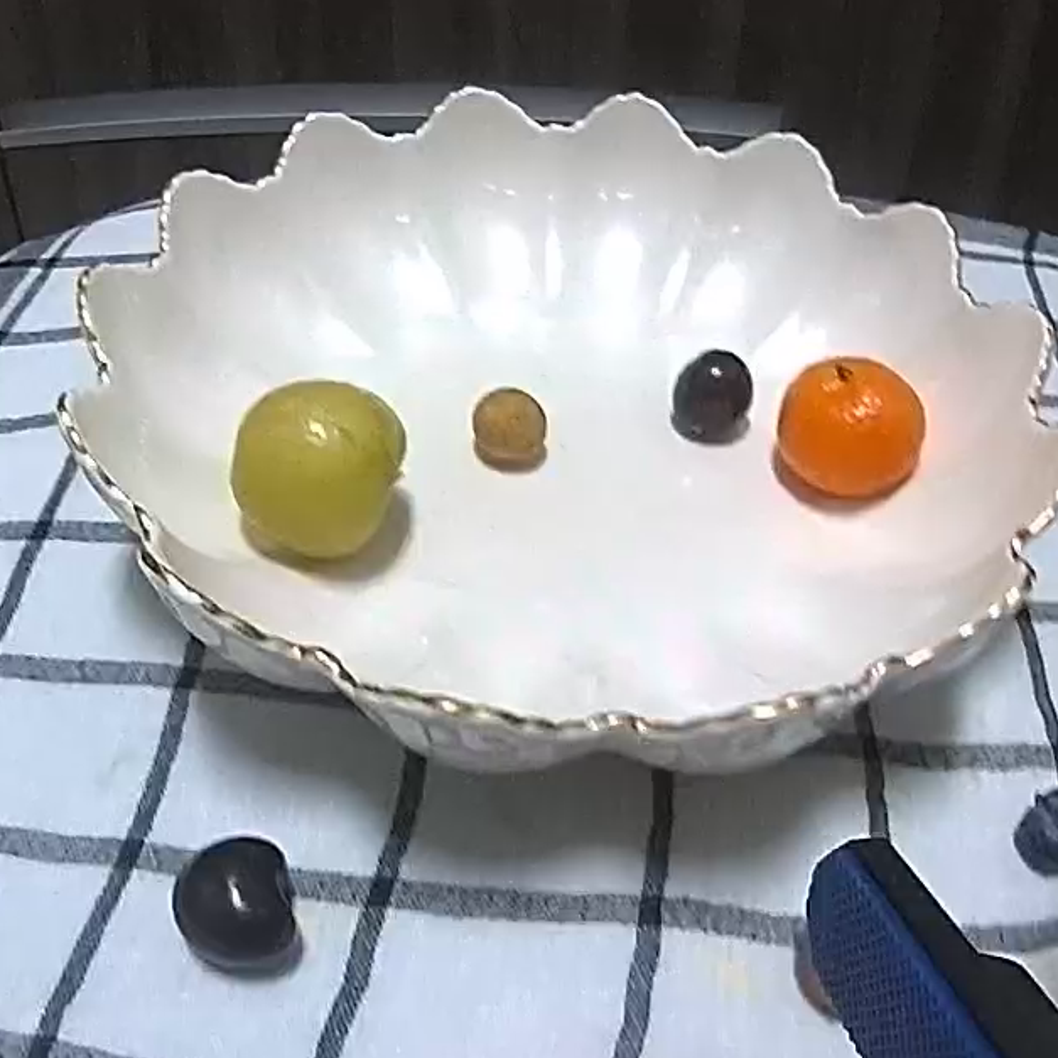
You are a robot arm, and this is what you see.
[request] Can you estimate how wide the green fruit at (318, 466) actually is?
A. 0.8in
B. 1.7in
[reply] B.
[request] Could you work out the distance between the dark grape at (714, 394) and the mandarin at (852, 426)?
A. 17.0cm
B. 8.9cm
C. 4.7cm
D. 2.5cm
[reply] C.
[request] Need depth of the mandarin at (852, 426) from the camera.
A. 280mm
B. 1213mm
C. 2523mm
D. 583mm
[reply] A.
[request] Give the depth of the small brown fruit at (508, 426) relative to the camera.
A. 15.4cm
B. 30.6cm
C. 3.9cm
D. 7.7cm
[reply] B.
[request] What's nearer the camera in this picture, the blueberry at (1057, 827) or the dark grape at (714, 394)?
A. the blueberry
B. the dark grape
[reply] A.
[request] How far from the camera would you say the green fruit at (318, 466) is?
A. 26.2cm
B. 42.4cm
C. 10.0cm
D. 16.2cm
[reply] A.
